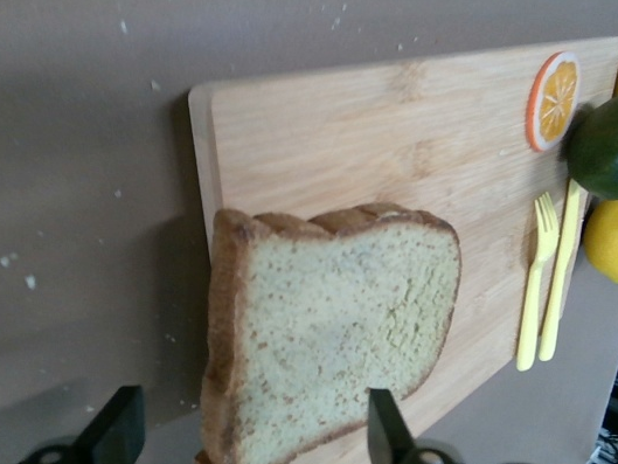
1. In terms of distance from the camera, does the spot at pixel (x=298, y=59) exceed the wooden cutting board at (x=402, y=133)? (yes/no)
No
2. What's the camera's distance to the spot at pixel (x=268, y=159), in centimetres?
The distance from the camera to the spot at pixel (x=268, y=159) is 16.4 centimetres.
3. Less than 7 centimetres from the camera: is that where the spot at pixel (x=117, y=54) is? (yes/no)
No
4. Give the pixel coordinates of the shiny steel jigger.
I can't tell, because I don't see any shiny steel jigger.
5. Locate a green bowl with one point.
The camera can't see the green bowl from here.
